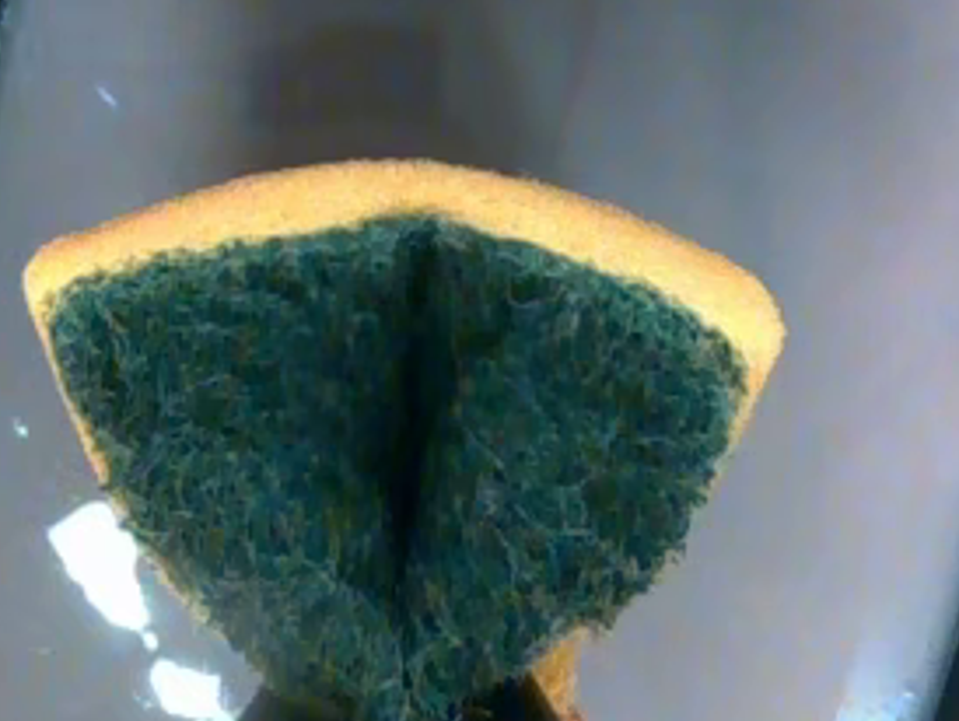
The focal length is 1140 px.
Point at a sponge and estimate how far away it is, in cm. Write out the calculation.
Location: (411, 369)
Edge pixels: (191, 602), (730, 262)
Apparent span = √((730 − 191)² + (602 − 262)²) = 637 px
True span ≈ 4.9 cm
Depth = focal length × true span ÷ apparent span = 1140 × 4.9 ÷ 637 = 8.8 cm
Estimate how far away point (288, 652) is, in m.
0.081
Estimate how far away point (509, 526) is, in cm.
8.3
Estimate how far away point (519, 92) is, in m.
0.175
